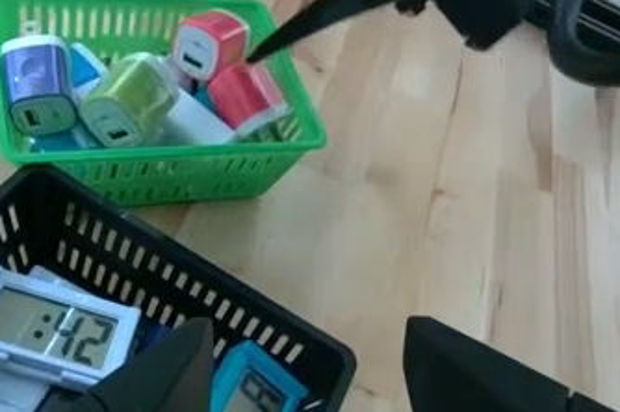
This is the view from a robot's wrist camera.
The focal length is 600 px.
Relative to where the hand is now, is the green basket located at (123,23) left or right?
Should be left.
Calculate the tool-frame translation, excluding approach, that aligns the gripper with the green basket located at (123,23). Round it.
Move the gripper 8 centimetres left and 5 centimetres up.
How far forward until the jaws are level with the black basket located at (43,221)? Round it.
Roughly 15 centimetres.
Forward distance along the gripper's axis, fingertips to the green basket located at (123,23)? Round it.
Still 25 centimetres.
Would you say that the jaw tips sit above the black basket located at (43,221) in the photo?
Nope.
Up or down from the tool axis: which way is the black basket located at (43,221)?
To aim directly at the black basket located at (43,221), the end effector must shift, in its own frame, down.
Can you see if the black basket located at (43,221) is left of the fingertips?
yep
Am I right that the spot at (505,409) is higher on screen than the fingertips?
Nope.
